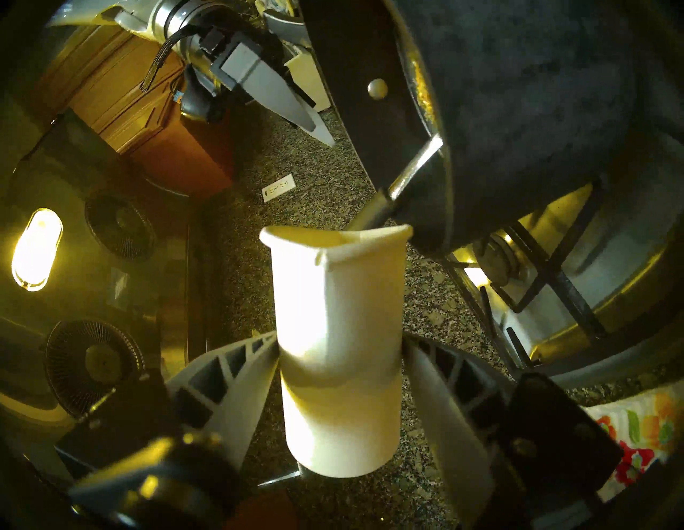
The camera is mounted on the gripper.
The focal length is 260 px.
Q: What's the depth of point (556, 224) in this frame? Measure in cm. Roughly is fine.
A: That's 16 centimetres.
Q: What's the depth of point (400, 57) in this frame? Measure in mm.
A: The depth is 155 millimetres.
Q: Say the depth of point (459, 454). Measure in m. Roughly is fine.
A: Roughly 0.06 metres from the viewpoint.
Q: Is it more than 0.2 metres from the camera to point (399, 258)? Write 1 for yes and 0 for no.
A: 0
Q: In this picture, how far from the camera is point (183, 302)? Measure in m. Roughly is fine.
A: Close to 0.62 metres.
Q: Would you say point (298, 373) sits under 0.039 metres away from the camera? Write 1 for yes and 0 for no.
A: 0
